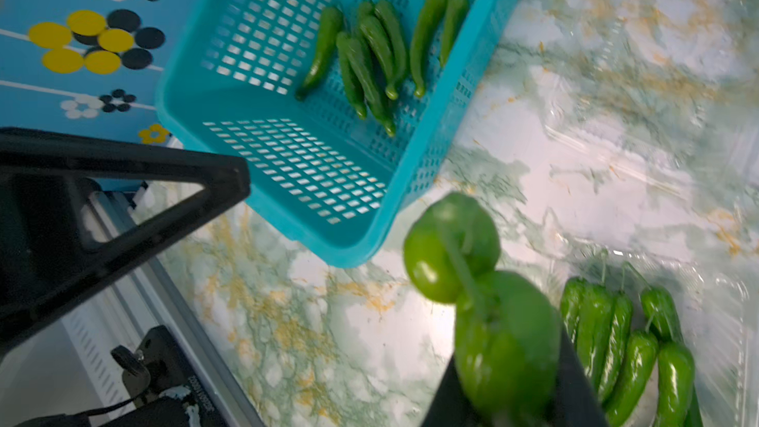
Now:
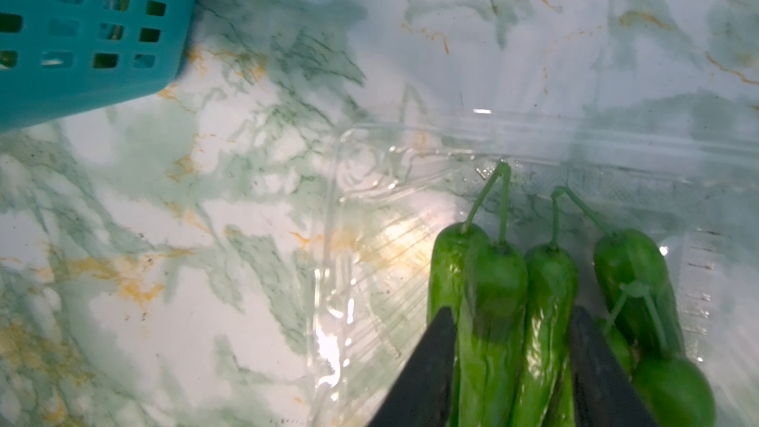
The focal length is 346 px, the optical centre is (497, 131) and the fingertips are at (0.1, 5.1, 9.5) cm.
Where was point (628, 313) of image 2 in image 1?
[656, 323]
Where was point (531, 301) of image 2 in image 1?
[612, 313]
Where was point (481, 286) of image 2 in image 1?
[591, 303]
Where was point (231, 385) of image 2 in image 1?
[427, 365]
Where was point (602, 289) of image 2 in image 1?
[644, 311]
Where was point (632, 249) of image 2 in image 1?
[657, 294]
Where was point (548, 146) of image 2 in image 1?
[618, 243]
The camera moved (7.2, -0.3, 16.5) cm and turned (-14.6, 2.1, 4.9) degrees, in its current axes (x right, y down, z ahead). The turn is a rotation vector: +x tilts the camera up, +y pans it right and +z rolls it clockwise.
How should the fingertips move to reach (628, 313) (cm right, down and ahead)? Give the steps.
Same point in image 1: (656, 323)
Lens distortion: small, but non-square pixels can throw off triangulation
Depth ≈ 11.5 cm
Right of the camera ≈ 4.3 cm
Down from the camera ≈ 5.7 cm
Offset = (right, down, depth) - fingertips = (4.3, 5.7, 11.5) - (0.1, 5.1, 9.5) = (4.2, 0.6, 2.0) cm
Between the fingers? no
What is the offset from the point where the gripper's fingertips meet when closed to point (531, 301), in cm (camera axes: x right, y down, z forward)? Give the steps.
Same point in image 1: (612, 313)
Lens distortion: small, but non-square pixels can throw off triangulation
Depth ≈ 11.1 cm
Right of the camera ≈ 1.1 cm
Down from the camera ≈ 5.1 cm
Offset = (right, down, depth) - fingertips = (1.1, 5.1, 11.1) - (0.1, 5.1, 9.5) = (1.0, 0.0, 1.6) cm
Between the fingers? maybe
